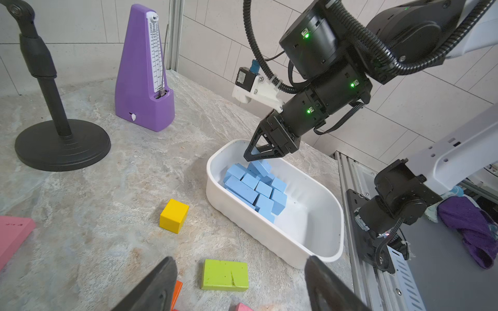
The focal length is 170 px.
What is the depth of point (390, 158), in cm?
57.6
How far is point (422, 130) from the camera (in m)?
0.513
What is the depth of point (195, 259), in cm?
23.6
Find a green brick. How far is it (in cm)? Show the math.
Location: (225, 274)
Edge pixels: (201, 274), (248, 276)
Apparent span = √((248 − 201)² + (276 − 274)²) = 47 px
Real span ≈ 6.0 cm
Distance from the camera = focal length × real span / apparent span = 170 × 6.0 / 47 = 21.7 cm
